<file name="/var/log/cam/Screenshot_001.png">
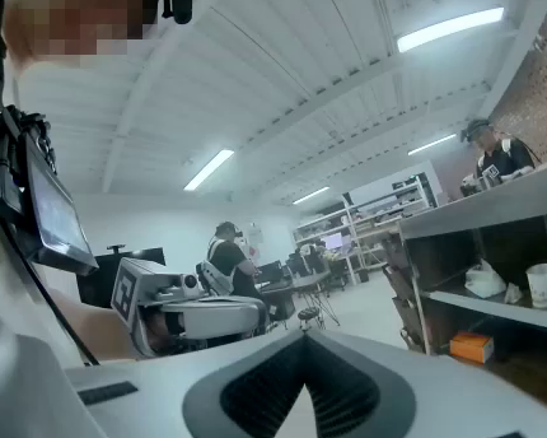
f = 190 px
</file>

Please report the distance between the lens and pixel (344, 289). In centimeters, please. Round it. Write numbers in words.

three hundred forty-eight centimetres

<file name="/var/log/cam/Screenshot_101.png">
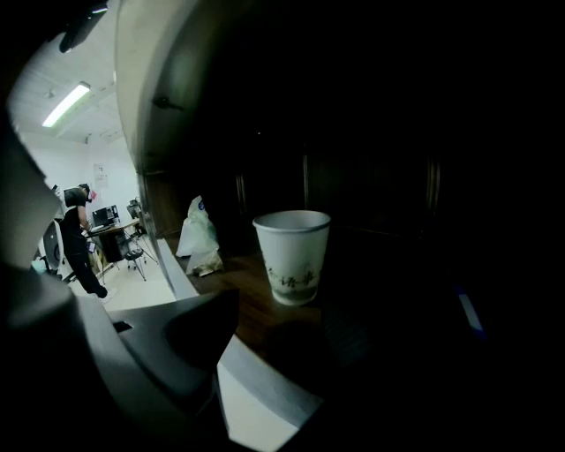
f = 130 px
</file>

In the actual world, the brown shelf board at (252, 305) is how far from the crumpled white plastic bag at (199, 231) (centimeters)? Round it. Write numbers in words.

eighteen centimetres

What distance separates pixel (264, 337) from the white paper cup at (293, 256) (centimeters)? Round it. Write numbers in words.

seven centimetres

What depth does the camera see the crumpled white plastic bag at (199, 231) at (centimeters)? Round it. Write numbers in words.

twenty-three centimetres

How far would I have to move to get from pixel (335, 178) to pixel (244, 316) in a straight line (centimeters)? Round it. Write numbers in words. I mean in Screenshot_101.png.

thirty-five centimetres

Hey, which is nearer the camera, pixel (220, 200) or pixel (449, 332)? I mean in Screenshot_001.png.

pixel (449, 332)

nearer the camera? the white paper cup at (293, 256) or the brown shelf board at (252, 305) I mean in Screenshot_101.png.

the white paper cup

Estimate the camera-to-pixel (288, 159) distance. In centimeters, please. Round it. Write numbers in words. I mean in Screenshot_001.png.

three hundred thirty-nine centimetres

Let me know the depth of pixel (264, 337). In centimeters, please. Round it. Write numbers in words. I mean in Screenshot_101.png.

nine centimetres

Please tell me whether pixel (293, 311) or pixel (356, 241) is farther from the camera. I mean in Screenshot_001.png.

pixel (356, 241)

